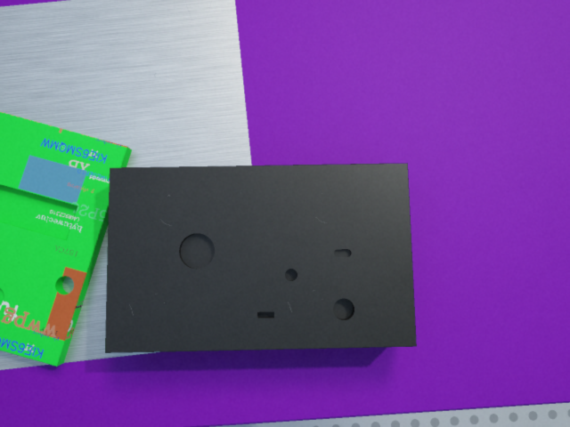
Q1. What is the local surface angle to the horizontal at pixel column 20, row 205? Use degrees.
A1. 0°

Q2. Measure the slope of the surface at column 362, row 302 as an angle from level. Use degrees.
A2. 0°

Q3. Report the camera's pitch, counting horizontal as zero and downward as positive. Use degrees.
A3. 84°

